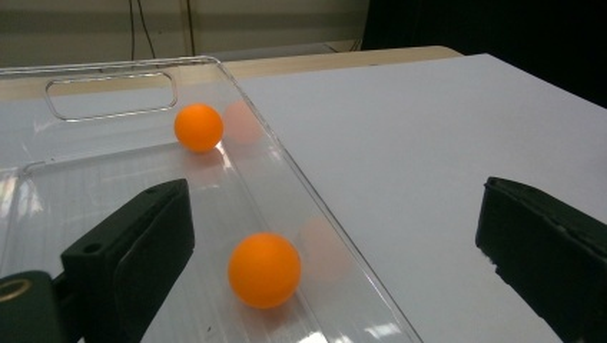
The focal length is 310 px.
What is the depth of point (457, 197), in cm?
28.1
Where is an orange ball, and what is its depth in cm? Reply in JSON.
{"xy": [264, 267], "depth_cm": 15.9}
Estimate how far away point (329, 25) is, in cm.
167.1
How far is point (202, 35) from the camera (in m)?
1.40
